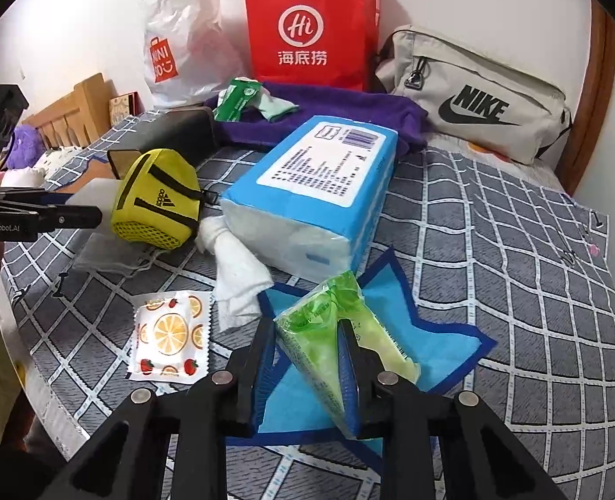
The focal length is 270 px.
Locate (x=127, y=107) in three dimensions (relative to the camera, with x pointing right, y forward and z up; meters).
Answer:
(-0.624, 0.689, 0.504)

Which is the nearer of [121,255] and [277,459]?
[277,459]

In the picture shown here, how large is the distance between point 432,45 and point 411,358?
1.476ft

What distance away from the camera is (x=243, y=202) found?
16.0 cm

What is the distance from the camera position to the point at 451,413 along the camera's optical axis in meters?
0.056

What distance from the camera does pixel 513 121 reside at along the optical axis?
305 mm

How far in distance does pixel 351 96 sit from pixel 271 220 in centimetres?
36.1

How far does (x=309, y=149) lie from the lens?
0.653 ft

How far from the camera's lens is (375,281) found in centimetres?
18.4

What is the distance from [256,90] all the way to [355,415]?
1.458 ft

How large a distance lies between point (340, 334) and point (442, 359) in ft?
0.262

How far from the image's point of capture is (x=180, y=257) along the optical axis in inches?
7.86

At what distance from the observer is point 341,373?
0.295 ft

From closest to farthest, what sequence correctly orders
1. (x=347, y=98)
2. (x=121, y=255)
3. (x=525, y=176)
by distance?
1. (x=121, y=255)
2. (x=525, y=176)
3. (x=347, y=98)

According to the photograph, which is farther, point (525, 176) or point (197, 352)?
point (525, 176)

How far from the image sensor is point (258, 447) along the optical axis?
111 mm

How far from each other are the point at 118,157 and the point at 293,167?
0.700 ft

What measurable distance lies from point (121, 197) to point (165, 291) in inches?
3.19

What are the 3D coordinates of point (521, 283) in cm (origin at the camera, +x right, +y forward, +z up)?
(18.2, 17.4, -2.6)

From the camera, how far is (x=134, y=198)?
0.564ft

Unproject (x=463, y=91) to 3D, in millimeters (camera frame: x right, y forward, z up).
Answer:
(244, 318, 250)

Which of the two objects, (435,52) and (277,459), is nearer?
(277,459)

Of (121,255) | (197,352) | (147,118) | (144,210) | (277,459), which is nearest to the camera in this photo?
(277,459)
